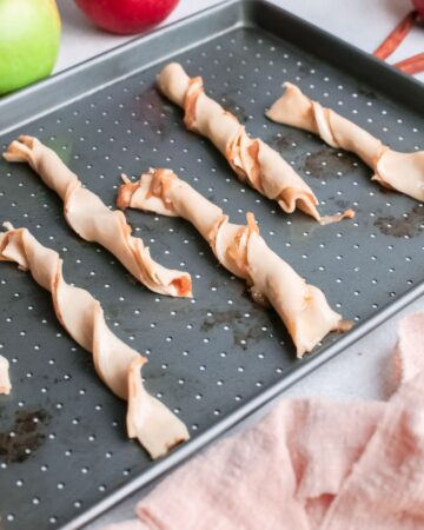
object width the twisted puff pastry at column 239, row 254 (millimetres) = 26
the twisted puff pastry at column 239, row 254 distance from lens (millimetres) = 855
